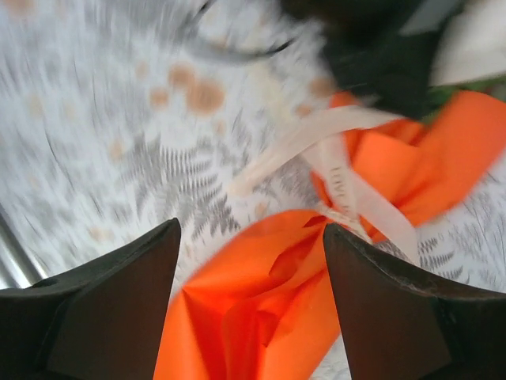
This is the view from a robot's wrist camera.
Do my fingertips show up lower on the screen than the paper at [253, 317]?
Nope.
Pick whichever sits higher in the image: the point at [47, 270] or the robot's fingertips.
The robot's fingertips.
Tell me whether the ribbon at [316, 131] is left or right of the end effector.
Right.
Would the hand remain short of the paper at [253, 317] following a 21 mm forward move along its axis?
Nope.
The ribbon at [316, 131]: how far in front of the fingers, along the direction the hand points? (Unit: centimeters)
~15.8 cm.
